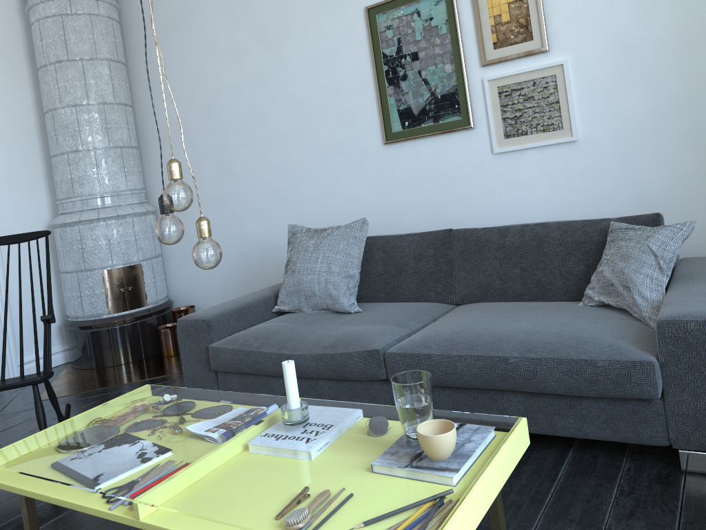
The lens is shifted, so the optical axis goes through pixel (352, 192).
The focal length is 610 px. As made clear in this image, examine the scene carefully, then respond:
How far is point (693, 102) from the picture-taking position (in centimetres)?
274

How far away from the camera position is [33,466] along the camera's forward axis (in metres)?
8.14

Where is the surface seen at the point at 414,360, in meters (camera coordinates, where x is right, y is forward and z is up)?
(0.23, 2.27, -0.63)

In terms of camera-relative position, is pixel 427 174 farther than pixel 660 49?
Yes

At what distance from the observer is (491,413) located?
2.16 meters

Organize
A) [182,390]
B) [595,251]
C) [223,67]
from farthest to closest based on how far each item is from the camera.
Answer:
[182,390], [223,67], [595,251]

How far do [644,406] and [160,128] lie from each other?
3.78 m

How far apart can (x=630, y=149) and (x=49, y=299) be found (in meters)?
2.93

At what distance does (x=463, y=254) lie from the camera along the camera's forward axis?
2.98m

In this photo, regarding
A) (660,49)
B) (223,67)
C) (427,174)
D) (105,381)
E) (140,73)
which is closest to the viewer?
(660,49)

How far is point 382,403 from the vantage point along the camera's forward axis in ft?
7.86

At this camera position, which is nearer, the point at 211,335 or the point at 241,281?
the point at 211,335

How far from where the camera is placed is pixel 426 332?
244 centimetres

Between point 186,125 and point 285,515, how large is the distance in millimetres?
7615

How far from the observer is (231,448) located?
32.2 ft

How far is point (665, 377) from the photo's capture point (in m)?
1.85

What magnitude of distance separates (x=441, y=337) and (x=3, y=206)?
342 cm

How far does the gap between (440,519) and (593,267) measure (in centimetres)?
895

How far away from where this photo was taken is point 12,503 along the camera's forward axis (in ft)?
7.57

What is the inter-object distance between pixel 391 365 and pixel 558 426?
2.05 feet

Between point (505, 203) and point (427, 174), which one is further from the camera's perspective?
point (427, 174)

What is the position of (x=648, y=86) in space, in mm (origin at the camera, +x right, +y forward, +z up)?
(1379, 2835, 494)

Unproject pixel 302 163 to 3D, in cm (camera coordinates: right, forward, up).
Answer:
(-33, 393, 19)
